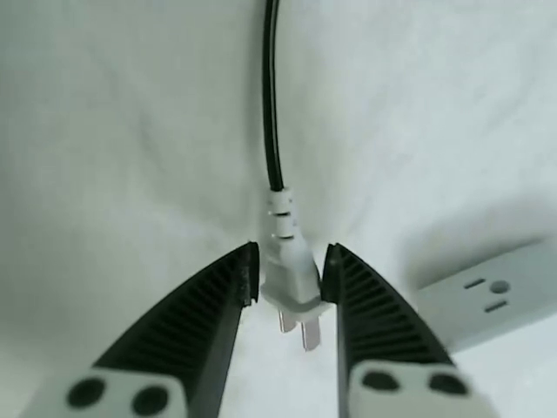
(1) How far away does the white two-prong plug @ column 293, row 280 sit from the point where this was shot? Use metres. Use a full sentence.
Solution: The white two-prong plug @ column 293, row 280 appears at a camera distance of 0.121 metres.
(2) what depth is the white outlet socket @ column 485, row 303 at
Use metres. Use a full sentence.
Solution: The distance from the camera to the white outlet socket @ column 485, row 303 is 0.118 metres.
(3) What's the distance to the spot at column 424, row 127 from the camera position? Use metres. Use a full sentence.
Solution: From the lens, the spot at column 424, row 127 is about 0.116 metres away.
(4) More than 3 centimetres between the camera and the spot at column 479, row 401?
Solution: Yes.
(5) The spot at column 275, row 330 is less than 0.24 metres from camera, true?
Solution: Yes.
